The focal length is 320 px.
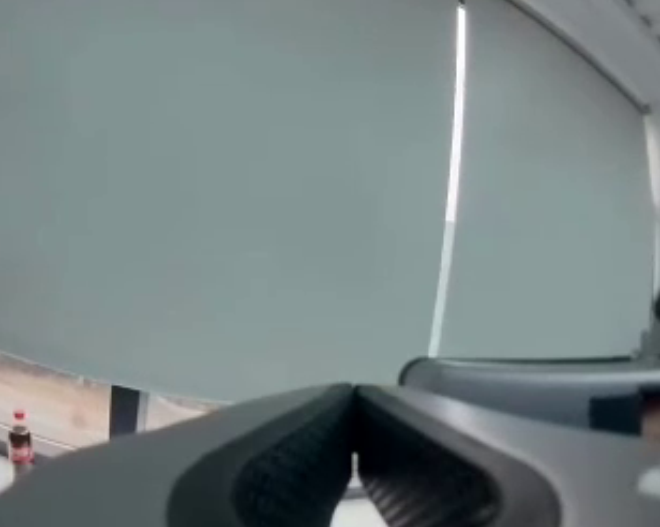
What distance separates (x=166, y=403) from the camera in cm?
88.4

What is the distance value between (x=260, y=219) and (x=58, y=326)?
565 mm

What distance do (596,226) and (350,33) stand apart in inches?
56.06

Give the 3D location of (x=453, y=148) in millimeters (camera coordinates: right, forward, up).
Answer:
(417, 1005, 383)

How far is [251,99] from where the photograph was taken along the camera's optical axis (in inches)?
31.30

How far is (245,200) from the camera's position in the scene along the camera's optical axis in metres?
0.80

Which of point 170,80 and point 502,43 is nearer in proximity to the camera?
point 170,80

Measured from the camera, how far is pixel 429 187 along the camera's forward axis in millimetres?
973

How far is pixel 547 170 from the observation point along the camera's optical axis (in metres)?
1.17

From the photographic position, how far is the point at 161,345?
0.73 m

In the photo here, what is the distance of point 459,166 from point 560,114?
30.16 inches

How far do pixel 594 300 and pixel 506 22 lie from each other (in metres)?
1.38

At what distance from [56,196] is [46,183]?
0.05 metres

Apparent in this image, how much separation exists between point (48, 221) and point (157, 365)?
43.8 cm

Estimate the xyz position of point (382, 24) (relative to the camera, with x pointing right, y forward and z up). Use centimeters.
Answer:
(17.6, 92.2, 81.3)

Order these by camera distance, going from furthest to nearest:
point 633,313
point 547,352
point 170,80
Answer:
point 633,313 → point 547,352 → point 170,80

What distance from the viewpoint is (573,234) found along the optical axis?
121.9 centimetres

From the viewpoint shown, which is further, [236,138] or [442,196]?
[442,196]

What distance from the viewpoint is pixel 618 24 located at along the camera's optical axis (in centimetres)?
113.6

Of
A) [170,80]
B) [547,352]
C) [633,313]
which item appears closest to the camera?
[170,80]

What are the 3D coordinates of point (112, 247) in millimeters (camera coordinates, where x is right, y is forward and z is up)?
(-519, 696, 28)

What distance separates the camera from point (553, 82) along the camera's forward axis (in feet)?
3.99

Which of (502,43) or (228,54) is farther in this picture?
(502,43)
